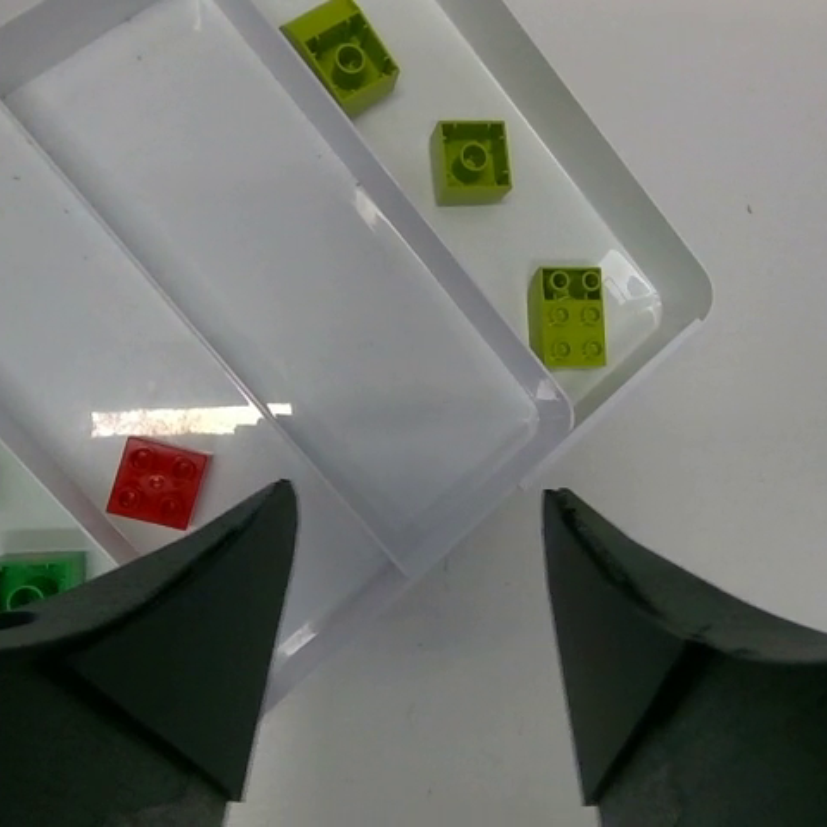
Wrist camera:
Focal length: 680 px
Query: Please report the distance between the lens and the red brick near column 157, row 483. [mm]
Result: 269 millimeters
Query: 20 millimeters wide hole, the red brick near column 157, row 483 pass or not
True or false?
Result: false
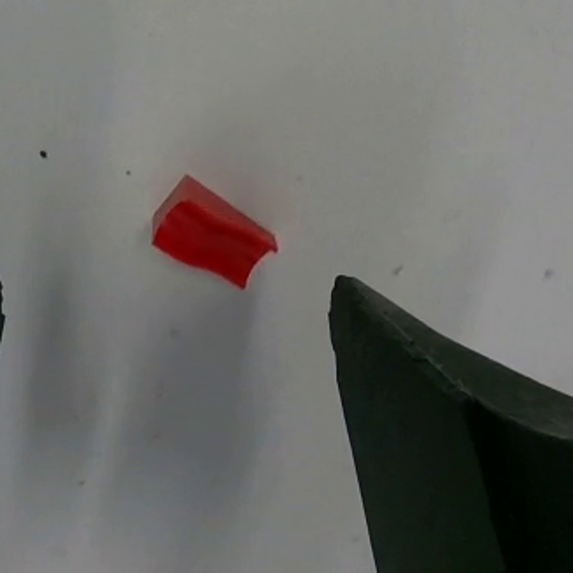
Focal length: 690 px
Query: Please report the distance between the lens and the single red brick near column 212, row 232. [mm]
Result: 180 millimeters
